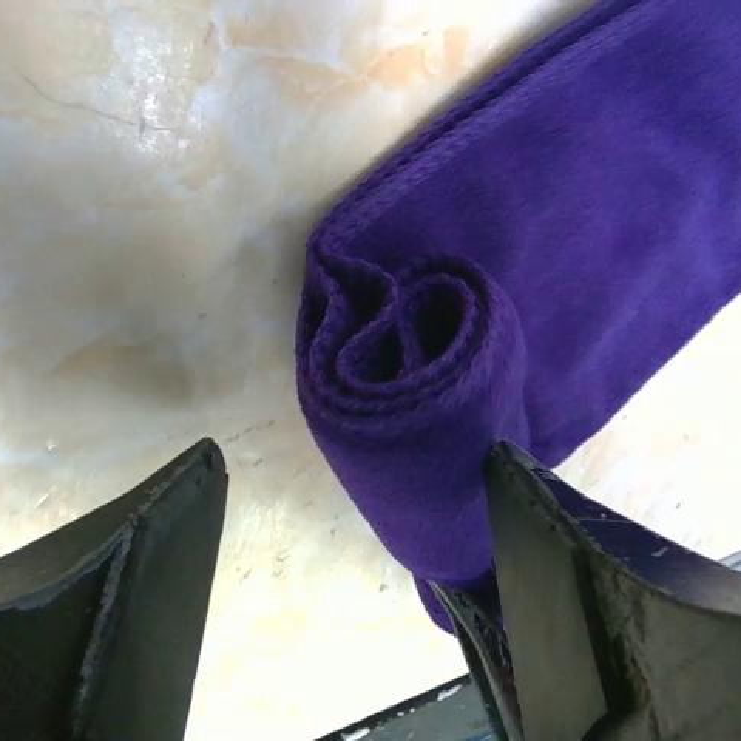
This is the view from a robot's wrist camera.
Prompt: Along the line the hand is pointing, how far ahead of the fingertips does the pinched purple towel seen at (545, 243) lie in cm?
Response: 5.0 cm.

Prompt: Should the hand be moved left or right to match up with the pinched purple towel?
Response: Right.

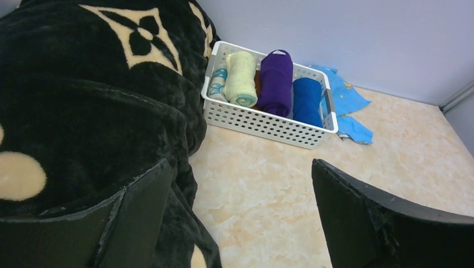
Prompt: Along the line the hand is pointing, how far ahead of the fingertips does the purple towel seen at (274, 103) lie in cm?
Response: 27.3 cm.

Prompt: Should the hand be moved left or right to match up with the purple towel?
Response: Right.

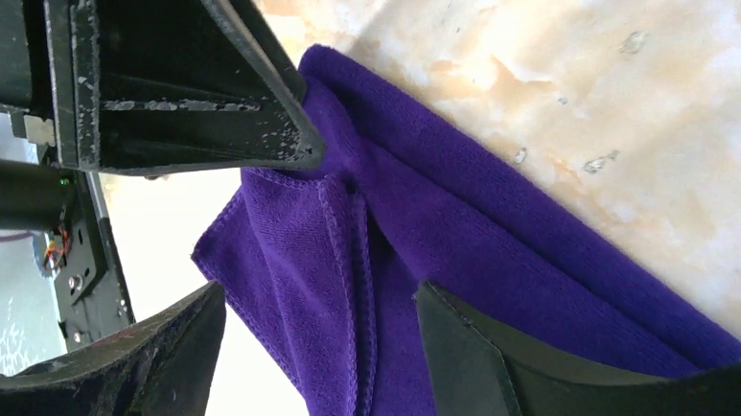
Prompt: Along the line the hand is pointing, how far ahead of the fingertips does the pinched purple towel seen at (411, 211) lie in cm?
Response: 3.0 cm.

Prompt: Should the hand be moved left or right to match up with the pinched purple towel?
Response: Right.

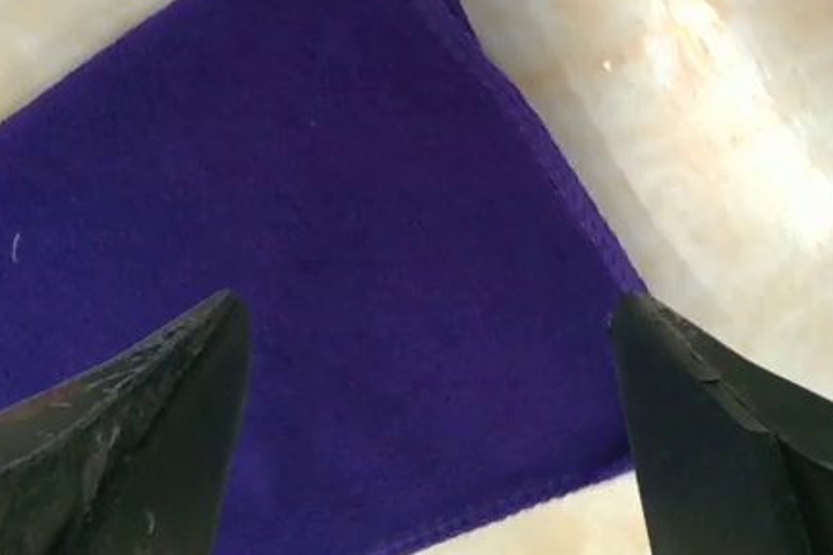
Prompt: Along the line the hand is pointing, how far ahead of the fingertips does the purple towel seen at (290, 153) lie in cm?
Response: 5.3 cm.

Prompt: Should the hand be moved left or right to match up with the purple towel?
Response: Left.

